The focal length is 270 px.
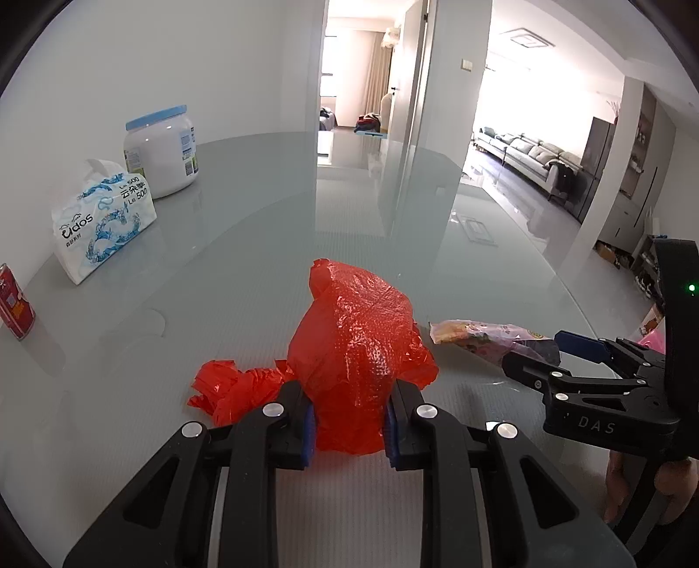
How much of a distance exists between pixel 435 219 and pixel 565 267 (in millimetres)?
2288

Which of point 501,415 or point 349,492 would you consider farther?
point 501,415

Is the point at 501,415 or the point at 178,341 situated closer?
the point at 501,415

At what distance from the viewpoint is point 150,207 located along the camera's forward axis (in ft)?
0.963

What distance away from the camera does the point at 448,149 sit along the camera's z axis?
1.826 metres

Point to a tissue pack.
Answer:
(102, 218)

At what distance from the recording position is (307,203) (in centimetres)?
37.2

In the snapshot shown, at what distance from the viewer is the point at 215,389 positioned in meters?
0.129

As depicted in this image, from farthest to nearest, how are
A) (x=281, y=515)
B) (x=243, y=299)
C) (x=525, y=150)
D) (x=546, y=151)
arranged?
(x=525, y=150)
(x=546, y=151)
(x=243, y=299)
(x=281, y=515)

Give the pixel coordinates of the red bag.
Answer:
(358, 349)

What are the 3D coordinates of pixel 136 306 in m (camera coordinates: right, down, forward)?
(-0.210, 0.013, 0.202)

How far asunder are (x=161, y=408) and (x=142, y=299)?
12.6cm

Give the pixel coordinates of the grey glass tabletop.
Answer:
(261, 218)

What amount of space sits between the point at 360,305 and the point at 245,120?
192.5 cm

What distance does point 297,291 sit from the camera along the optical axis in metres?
0.239

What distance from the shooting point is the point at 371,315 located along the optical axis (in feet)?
0.362

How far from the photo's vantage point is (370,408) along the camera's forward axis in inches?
3.43

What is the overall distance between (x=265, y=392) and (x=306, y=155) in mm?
580

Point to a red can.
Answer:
[15, 301]

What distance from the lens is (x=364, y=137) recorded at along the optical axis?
80.5 centimetres

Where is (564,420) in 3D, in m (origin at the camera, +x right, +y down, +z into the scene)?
(0.105, 0.063, 0.088)
